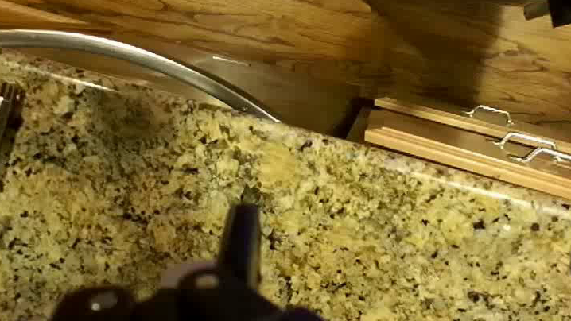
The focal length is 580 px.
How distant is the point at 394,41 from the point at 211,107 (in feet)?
3.273

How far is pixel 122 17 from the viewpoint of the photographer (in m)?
1.656

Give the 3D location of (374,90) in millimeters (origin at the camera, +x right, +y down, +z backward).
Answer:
(243, -190, -1574)

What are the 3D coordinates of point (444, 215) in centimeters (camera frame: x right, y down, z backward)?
(17.0, 5.9, -61.5)

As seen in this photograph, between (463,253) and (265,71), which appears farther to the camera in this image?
(265,71)

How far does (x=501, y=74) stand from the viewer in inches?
59.47

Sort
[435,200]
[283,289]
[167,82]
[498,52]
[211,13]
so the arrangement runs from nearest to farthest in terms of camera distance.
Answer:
[435,200], [283,289], [167,82], [498,52], [211,13]

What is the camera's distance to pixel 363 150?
2.043 ft

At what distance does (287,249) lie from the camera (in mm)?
654

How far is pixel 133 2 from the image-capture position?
5.385ft

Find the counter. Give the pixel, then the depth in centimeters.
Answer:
(396, 253), 63.2 centimeters

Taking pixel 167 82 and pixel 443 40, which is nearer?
pixel 167 82

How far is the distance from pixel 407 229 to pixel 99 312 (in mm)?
548

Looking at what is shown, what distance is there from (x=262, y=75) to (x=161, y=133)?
0.918 meters

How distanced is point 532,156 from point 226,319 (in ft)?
2.233

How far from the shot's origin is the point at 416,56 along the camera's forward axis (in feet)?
5.041

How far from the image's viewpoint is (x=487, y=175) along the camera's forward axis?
645 mm

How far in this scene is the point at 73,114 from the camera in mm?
669
